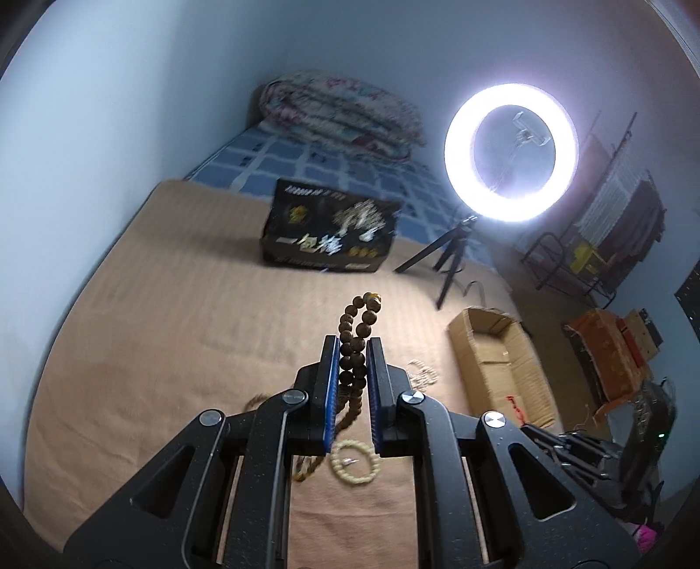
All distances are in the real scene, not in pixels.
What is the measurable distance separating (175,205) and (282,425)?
55.6cm

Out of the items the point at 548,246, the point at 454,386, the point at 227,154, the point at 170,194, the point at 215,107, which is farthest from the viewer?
the point at 548,246

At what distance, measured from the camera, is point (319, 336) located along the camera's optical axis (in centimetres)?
39.7

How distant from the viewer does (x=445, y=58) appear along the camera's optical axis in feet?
3.716

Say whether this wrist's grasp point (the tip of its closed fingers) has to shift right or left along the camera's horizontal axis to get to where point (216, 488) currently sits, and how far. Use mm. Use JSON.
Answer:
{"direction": "left", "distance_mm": 32}

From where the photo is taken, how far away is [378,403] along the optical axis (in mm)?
75

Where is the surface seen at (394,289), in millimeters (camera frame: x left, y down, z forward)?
(-90, 30, 542)

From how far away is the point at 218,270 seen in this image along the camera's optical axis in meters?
0.407

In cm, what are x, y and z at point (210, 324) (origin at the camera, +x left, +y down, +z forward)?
(19.6, 6.9, 33.8)

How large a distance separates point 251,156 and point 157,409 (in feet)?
2.628

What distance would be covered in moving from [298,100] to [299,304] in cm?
91.0

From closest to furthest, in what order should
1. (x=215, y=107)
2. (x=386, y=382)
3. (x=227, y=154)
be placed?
(x=386, y=382), (x=215, y=107), (x=227, y=154)

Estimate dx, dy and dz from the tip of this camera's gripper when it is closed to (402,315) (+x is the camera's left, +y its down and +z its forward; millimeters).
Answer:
(-99, 41, 366)

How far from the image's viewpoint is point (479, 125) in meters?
0.355

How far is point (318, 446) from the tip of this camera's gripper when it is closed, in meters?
0.069

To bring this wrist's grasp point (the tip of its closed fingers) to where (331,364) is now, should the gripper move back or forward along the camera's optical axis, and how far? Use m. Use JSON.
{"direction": "back", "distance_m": 0.036}

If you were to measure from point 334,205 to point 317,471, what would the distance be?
397mm

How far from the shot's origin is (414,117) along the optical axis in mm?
996

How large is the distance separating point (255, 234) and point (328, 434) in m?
0.488

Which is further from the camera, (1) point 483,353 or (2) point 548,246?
(2) point 548,246

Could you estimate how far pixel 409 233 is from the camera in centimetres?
77.3

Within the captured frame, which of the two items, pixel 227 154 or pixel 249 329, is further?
pixel 227 154

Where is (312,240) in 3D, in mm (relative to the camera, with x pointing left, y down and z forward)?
(64, -59, 451)

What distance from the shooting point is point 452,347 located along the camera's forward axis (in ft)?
1.559

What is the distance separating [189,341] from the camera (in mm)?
306

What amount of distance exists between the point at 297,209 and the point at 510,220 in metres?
0.401

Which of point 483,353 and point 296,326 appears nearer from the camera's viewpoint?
point 296,326
